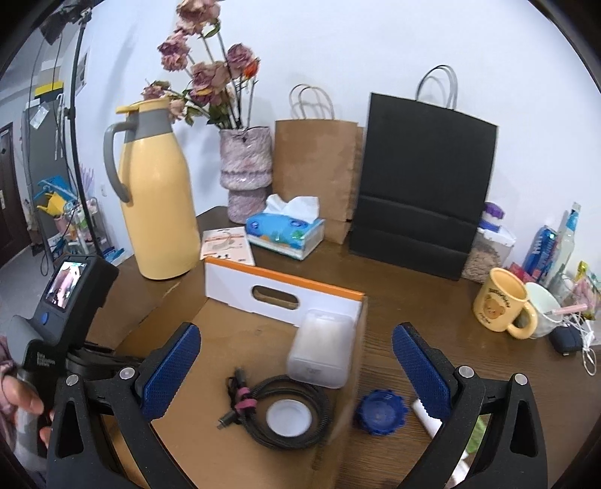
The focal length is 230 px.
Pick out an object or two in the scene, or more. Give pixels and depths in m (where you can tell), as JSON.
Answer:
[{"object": "translucent white plastic case", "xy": [319, 353], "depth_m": 0.222}, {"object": "yellow bear mug", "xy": [499, 306]}, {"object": "shallow cardboard box", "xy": [233, 331], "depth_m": 0.289}, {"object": "small white tube", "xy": [426, 415]}, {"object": "white cap", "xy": [289, 416], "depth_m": 0.185}, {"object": "white cup", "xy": [543, 308]}]

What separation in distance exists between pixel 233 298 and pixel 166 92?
0.56 metres

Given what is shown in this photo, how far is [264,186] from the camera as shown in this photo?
532 mm

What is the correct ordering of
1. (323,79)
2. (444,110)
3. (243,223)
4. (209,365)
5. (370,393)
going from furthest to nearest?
(243,223) → (323,79) → (444,110) → (209,365) → (370,393)

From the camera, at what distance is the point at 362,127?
420 mm

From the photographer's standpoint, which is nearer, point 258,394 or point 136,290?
point 258,394

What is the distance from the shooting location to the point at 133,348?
191mm

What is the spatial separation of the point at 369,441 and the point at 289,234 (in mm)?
356

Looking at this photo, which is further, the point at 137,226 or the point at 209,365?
the point at 137,226

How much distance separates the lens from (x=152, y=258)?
0.34 meters

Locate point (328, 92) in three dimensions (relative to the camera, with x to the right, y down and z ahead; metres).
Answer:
(0.073, -0.369, 0.425)

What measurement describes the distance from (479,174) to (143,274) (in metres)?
0.64

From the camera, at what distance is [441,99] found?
33.3 centimetres

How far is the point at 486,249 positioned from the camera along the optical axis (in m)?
0.35

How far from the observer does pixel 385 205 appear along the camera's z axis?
0.40 meters

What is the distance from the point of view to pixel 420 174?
35.1cm

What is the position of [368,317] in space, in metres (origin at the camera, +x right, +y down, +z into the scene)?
(0.106, 0.092, 0.324)

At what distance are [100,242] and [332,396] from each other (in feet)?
6.21
